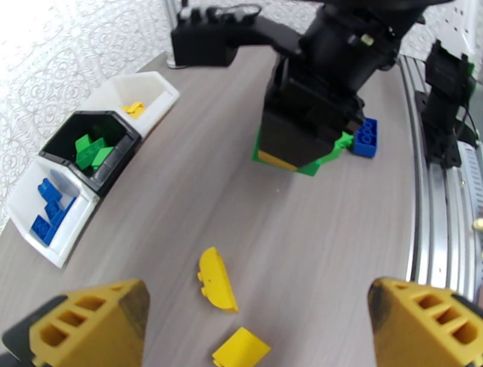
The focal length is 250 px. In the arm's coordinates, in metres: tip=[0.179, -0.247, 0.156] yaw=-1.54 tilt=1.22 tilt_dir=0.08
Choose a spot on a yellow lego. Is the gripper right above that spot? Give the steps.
Yellow lego: at (217, 288)
Spot straight below the gripper: (276, 333)
Offset right in the image ≈ -0.050 m
Offset up in the image ≈ 0.040 m
Image right, in the arm's axes = (cos(yaw), sin(yaw)) = (cos(-1.54), sin(-1.54)) = (0.031, -1.000)
Image up, in the arm's axes = (-sin(yaw), cos(yaw)) = (1.000, 0.031)
Move = offset right × image right + offset up × image up = -0.050 × (0.031, -1.000) + 0.040 × (1.000, 0.031) = (0.038, 0.051) m
Goal = tip + move = (0.179, -0.247) + (0.038, 0.051) = (0.217, -0.196) m
Length of the move = √(0.038² + 0.051²) = 0.064 m
Lined up (within 0.02 m)? 0.064 ≥ 0.02, so no
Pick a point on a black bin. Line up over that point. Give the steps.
Black bin: at (108, 125)
Spot straight below the gripper: (276, 333)
Offset right in the image ≈ -0.255 m
Offset up in the image ≈ 0.282 m
Image right, in the arm's axes = (cos(yaw), sin(yaw)) = (cos(-1.54), sin(-1.54)) = (0.031, -1.000)
Image up, in the arm's axes = (-sin(yaw), cos(yaw)) = (1.000, 0.031)
Move = offset right × image right + offset up × image up = -0.255 × (0.031, -1.000) + 0.282 × (1.000, 0.031) = (0.274, 0.264) m
Goal = tip + move = (0.179, -0.247) + (0.274, 0.264) = (0.453, 0.017) m
Length of the move = √(0.274² + 0.264²) = 0.380 m
Lined up before the move (within 0.02 m)? 0.380 ≥ 0.02, so no
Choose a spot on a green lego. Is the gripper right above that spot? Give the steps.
Green lego: at (84, 158)
Spot straight below the gripper: (276, 333)
Offset right in the image ≈ -0.316 m
Offset up in the image ≈ 0.246 m
Image right, in the arm's axes = (cos(yaw), sin(yaw)) = (cos(-1.54), sin(-1.54)) = (0.031, -1.000)
Image up, in the arm's axes = (-sin(yaw), cos(yaw)) = (1.000, 0.031)
Move = offset right × image right + offset up × image up = -0.316 × (0.031, -1.000) + 0.246 × (1.000, 0.031) = (0.236, 0.324) m
Goal = tip + move = (0.179, -0.247) + (0.236, 0.324) = (0.415, 0.077) m
Length of the move = √(0.236² + 0.324²) = 0.401 m
Lined up (within 0.02 m)? 0.401 ≥ 0.02, so no
